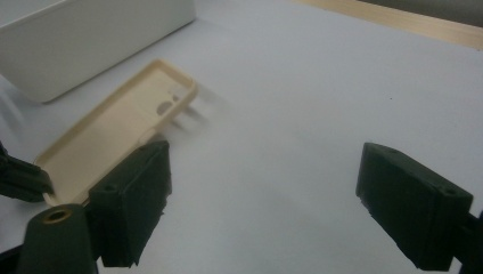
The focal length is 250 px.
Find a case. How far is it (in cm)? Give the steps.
Position in the image: (123, 123)
Edge pixels: (52, 186), (180, 71)
Apparent span = sqrt((180 - 52)**2 + (186 - 71)**2) = 172 px
Physical span ~ 17.5 cm
Depth = focal length * physical span / apparent span = 250 * 17.5 / 172 = 25.4 cm
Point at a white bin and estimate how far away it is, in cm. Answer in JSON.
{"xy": [91, 40], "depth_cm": 30.4}
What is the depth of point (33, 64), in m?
0.28
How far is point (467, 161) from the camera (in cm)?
20.4
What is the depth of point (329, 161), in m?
0.22
